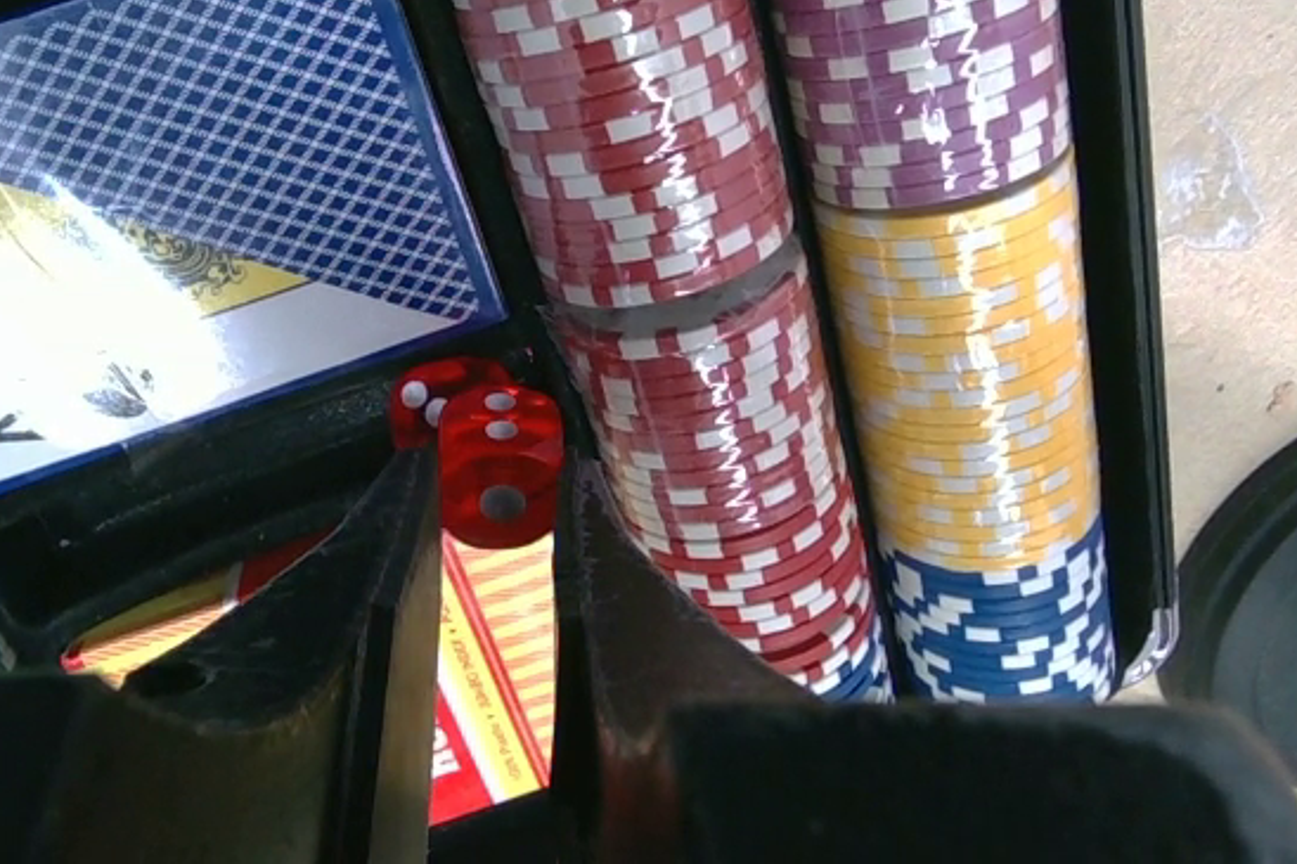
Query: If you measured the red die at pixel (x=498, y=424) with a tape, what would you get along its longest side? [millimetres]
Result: 23 mm
